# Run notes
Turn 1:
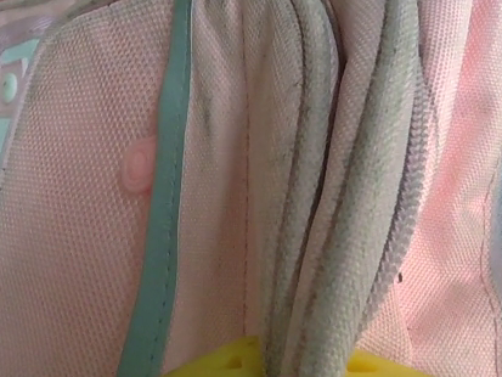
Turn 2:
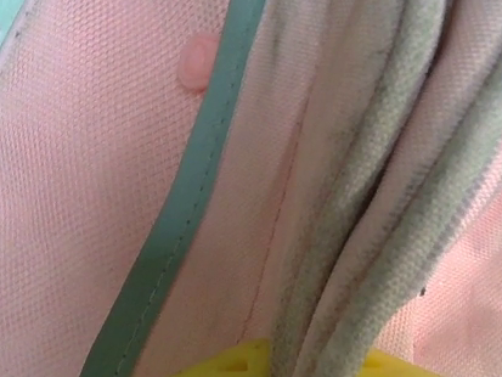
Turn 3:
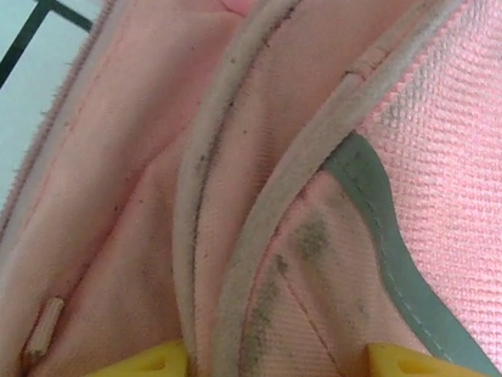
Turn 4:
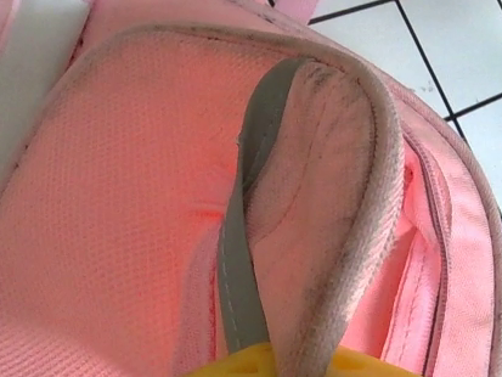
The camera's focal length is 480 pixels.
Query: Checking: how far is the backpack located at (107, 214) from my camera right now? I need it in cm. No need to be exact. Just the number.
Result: 18
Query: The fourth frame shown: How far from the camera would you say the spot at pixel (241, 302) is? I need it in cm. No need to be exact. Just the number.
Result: 10
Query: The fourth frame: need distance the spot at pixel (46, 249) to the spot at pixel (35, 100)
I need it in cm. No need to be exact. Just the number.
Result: 7
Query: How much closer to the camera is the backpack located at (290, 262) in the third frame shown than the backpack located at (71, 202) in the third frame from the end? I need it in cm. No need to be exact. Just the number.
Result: 5
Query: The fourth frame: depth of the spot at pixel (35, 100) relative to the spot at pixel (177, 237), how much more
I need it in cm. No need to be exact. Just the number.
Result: 3
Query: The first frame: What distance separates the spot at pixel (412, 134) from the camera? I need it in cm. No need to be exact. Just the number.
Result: 7
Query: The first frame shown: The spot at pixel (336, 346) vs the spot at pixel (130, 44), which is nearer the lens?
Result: spot at pixel (336, 346)
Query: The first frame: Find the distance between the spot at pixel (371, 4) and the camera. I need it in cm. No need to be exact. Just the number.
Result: 8
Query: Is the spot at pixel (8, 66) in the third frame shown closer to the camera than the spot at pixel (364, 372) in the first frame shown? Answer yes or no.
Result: no
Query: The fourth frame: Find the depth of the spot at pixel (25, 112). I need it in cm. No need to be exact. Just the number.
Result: 21
